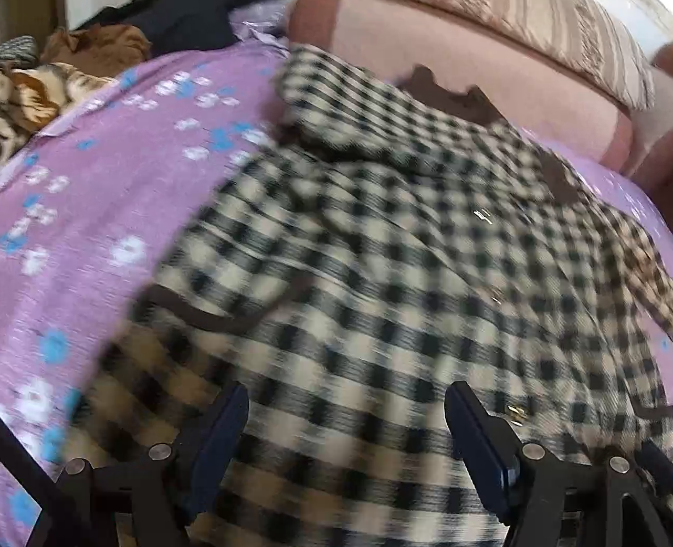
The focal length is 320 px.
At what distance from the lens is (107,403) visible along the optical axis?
0.365 feet

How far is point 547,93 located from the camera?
479mm

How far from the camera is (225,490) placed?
4.56 inches

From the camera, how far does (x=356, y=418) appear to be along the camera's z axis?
14.9cm

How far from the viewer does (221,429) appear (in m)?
0.081

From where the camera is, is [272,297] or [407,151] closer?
[272,297]

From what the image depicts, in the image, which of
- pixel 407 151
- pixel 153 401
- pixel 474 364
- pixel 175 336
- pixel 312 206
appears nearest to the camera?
pixel 153 401

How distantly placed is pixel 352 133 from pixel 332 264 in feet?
0.418

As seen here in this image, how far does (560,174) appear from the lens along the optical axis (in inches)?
12.94

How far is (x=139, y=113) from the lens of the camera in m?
0.311

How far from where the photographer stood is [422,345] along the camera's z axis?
0.183m

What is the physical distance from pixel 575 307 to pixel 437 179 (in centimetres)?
17.0

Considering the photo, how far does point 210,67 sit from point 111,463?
51.0cm

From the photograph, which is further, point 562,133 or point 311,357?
point 562,133

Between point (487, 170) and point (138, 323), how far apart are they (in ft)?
1.066

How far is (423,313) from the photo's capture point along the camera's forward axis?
0.195m

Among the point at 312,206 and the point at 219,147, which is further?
the point at 219,147

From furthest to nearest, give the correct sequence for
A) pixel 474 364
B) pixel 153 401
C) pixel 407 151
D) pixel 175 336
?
pixel 407 151 > pixel 474 364 > pixel 175 336 > pixel 153 401

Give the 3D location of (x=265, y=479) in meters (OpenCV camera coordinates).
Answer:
(-0.033, 0.091, 0.122)

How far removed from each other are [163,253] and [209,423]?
0.502 ft

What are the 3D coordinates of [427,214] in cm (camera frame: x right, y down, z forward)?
(7.4, -5.0, 25.7)

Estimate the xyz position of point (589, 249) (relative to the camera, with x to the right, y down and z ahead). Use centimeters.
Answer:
(26.8, -3.2, 26.7)

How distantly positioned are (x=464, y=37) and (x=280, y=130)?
0.436 metres
